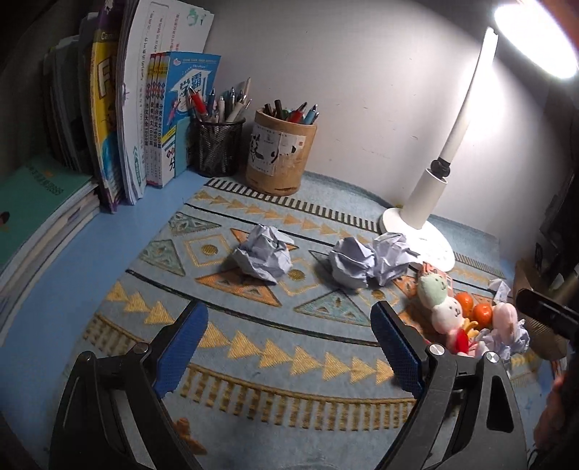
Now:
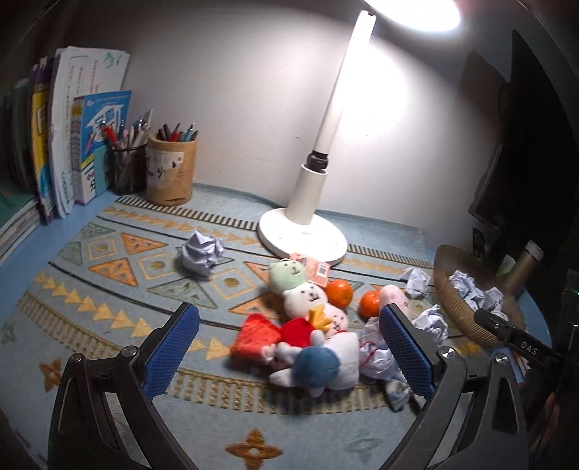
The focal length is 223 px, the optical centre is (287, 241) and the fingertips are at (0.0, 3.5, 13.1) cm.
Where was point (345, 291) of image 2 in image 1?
[470, 304]
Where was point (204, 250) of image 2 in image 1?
[366, 263]
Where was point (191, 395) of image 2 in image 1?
[368, 425]
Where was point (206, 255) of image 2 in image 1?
[366, 268]
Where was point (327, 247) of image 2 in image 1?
[441, 255]
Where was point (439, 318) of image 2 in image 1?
[525, 331]
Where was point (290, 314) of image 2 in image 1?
[440, 329]
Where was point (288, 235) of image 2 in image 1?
[411, 241]
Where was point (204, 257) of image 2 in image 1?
[364, 271]
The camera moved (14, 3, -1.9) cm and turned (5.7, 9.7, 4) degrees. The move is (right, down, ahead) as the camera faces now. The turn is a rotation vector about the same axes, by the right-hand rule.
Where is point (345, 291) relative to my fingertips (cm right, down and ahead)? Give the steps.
Same point in image 1: (470, 304)
Lens distortion: too large to triangulate
Estimated depth ≈ 26.0 cm
Right of the camera ≈ 7.1 cm
Down from the camera ≈ 6.1 cm
Offset = (right, down, depth) - fingertips = (7.1, 6.1, 26.0) - (0.0, 3.5, 13.1) = (7.1, 2.6, 12.9) cm
Between the fingers? no
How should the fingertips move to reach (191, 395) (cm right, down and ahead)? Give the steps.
Same point in image 1: (368, 425)
Lens distortion: too large to triangulate
Estimated depth ≈ 14.4 cm
Right of the camera ≈ -8.2 cm
Down from the camera ≈ 13.3 cm
Offset = (right, down, depth) - fingertips = (-8.2, 13.3, 14.4) - (0.0, 3.5, 13.1) = (-8.2, 9.8, 1.3) cm
Between the fingers? no
